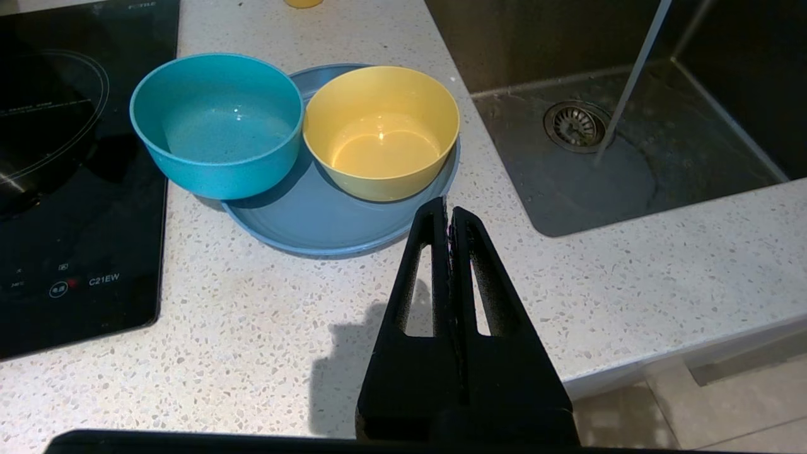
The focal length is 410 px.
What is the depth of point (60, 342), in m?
0.27
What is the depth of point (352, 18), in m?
0.47
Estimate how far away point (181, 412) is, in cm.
25.3
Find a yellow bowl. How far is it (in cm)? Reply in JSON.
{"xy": [382, 112], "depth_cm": 36.2}
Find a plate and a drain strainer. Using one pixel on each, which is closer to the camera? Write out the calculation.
Plate: pixel (309, 219), depth: about 32.1 cm
Drain strainer: pixel (575, 120), depth: about 66.0 cm
Comparison: 32.1 < 66.0
Closer: plate
